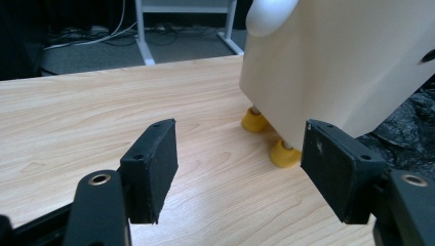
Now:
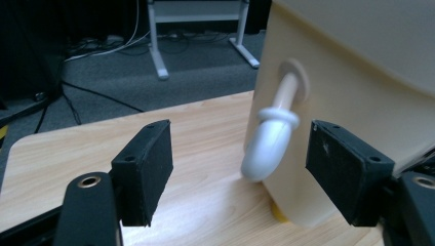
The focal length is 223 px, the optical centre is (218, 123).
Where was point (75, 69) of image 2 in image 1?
[56, 57]
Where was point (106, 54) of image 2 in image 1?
[90, 44]
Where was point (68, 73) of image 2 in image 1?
[48, 61]
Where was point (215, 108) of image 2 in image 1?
[207, 66]
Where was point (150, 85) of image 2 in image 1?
hidden
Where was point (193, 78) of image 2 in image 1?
hidden
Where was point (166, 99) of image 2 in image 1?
hidden
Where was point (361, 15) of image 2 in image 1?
out of view
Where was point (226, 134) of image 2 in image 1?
[218, 89]
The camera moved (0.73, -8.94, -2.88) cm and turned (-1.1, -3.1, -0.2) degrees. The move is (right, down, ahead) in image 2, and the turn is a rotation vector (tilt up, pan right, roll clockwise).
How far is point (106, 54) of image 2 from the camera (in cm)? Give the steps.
Same point in image 1: (90, 44)
Lens distortion: small
Corrected for the turn = (90, 44) rotated by (1.1, 3.1, 0.2) degrees = (105, 41)
Shift in y = 41 - 54 = -13 px
Pixels from centre = 41 - 123 = -82 px
Depth = (focal length · move down - pixels from centre · move ahead) / shift = (223 · (-8.94) - (-82) · (-2.88)) / (-13) = (-1993.62 - 236.16) / (-13) = -2229.78 / (-13) = 171.5 cm
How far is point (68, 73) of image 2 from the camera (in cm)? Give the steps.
Same point in image 1: (48, 61)
Lens distortion: small
Corrected for the turn = (48, 61) rotated by (1.1, 3.1, 0.2) degrees = (66, 58)
Shift in y = 58 - 73 = -15 px
Pixels from centre = 58 - 123 = -65 px
Depth = (focal length · move down - pixels from centre · move ahead) / shift = (223 · (-8.94) - (-65) · (-2.88)) / (-15) = (-1993.62 - 187.2) / (-15) = -2180.82 / (-15) = 145.4 cm
